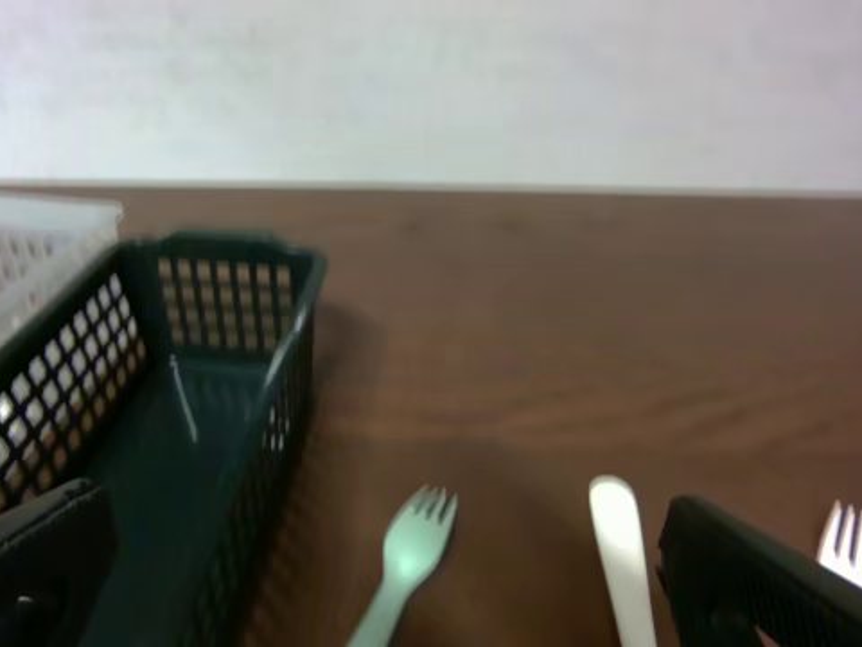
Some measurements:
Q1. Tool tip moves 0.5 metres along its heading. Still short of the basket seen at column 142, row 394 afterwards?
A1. no

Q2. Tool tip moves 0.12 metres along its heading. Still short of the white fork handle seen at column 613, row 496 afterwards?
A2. yes

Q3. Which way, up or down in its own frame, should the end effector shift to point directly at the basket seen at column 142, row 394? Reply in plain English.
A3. To aim directly at the basket seen at column 142, row 394, the end effector must shift, in its own frame, down.

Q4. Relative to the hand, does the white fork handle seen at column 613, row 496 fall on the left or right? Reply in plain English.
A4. It's right for the white fork handle seen at column 613, row 496.

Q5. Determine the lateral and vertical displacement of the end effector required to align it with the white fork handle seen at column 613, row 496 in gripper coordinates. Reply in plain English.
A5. To center the white fork handle seen at column 613, row 496 on the tool axis, the gripper moves 0.113 metres to the right and 0.128 metres down.

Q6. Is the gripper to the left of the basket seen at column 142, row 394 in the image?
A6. no

